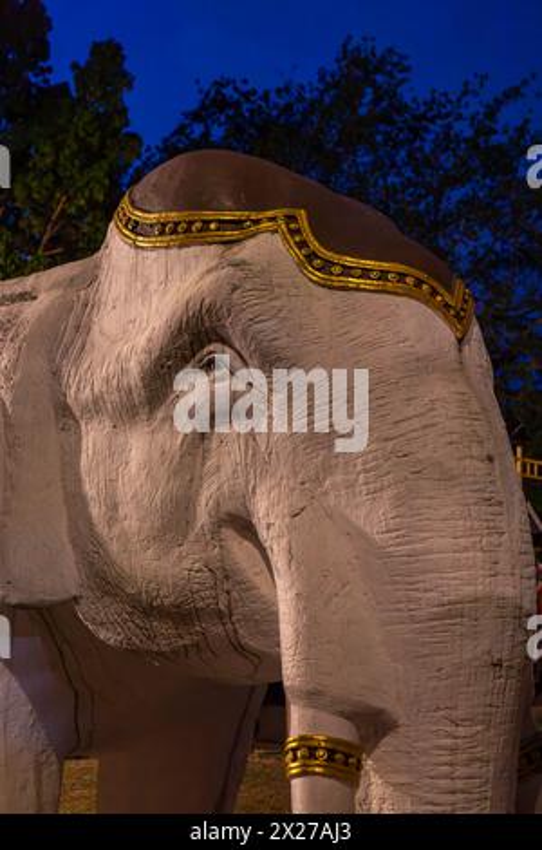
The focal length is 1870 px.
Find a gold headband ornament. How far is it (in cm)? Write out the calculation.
Location: (299, 250)
Opposite edges: (121, 207), (472, 301)
Span in pixels = √((472 − 121)² + (301 − 207)²) = 363 px
True span ≈ 85.0 cm
Distance from the camera = focal length × true span / span in pixels = 1870 × 85.0 / 363 = 437.9 cm
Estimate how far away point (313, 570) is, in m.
4.16
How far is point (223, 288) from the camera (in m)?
4.36
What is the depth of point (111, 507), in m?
4.61
